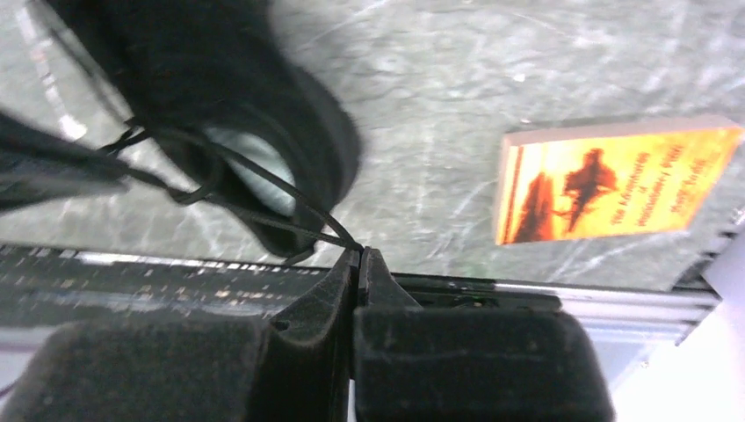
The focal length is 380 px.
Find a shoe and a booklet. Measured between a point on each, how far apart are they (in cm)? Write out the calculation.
Shoe: at (220, 70), depth ≈ 19.0 cm
Booklet: at (615, 180), depth ≈ 31.5 cm
Gap in the image plane ≈ 28.0 cm
Depth gap = 31.5 - 19.0 = 12.5 cm
Straight-line distance = √(gap in the image plane² + depth gap²) = √(28.0² + 12.5²) = 30.7 cm
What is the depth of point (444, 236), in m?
0.373
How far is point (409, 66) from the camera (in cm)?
27.4
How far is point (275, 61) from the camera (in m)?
0.213
